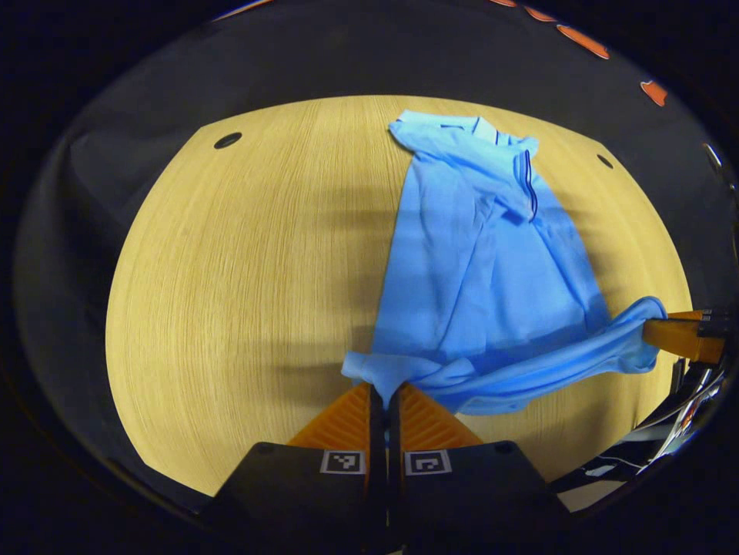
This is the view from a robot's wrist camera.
Prompt: What's the distance from my viewpoint to the point at column 352, row 434 in centimeters?
Response: approximately 8.5 centimeters

Prompt: i need the depth for the point at column 242, row 250
In centimeters, please.
Response: approximately 22.8 centimeters

Prompt: Can you tell how far the point at column 330, row 341 is from the camera in centimeters?
Response: approximately 19.0 centimeters

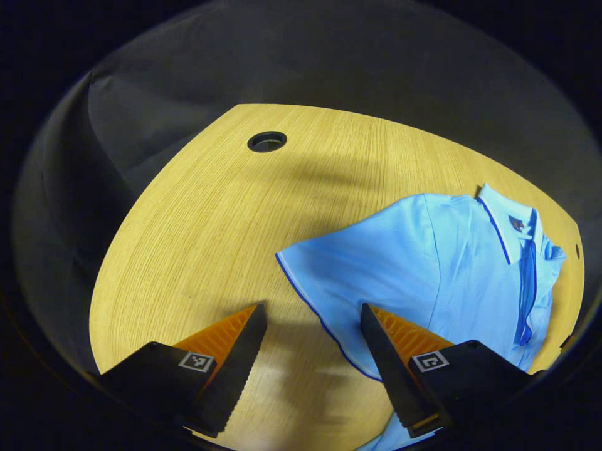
Prompt: What's the distance from my viewpoint to the point at column 412, row 163 in centimeters?
Response: approximately 23.3 centimeters

Prompt: i need the depth for the point at column 241, row 141
In centimeters, please.
Response: approximately 26.8 centimeters

Prompt: Can you tell how far the point at column 334, row 193 is from the camera in centimeters?
Response: approximately 21.1 centimeters

